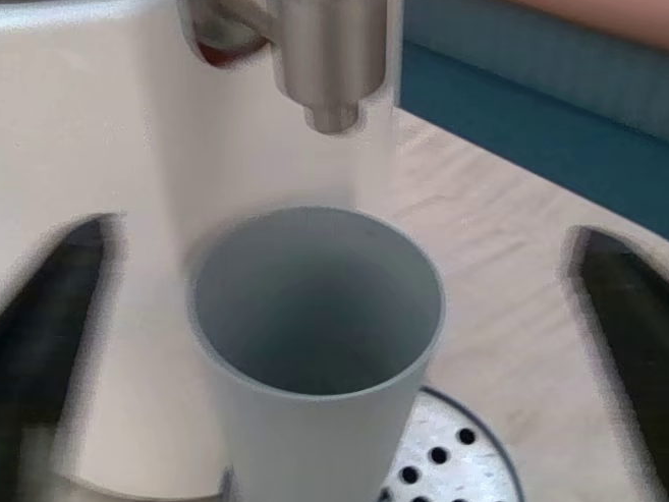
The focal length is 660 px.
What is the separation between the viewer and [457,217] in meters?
0.50

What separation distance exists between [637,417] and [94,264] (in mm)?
97

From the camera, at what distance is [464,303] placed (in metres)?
0.43

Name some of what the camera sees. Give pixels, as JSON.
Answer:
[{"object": "empty cup", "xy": [318, 366]}, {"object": "dispenser tap", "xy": [328, 1]}]

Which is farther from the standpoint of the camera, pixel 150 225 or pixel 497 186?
pixel 497 186

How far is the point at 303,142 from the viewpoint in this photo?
0.22m

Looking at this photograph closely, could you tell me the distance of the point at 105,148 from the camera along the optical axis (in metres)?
0.19

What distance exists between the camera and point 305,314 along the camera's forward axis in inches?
10.10

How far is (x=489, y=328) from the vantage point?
0.41 meters

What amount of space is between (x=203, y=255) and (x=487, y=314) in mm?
253

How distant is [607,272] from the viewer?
0.12 meters

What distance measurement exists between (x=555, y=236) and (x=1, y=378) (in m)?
0.44

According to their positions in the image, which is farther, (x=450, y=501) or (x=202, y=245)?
(x=450, y=501)

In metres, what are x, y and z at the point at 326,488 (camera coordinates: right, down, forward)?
(-0.003, 0.082, 0.227)

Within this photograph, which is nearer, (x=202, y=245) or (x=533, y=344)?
(x=202, y=245)

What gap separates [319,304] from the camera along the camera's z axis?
0.25 metres

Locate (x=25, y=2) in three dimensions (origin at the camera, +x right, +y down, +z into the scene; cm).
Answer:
(-8.1, -6.5, 16.9)

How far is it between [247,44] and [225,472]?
19.5cm
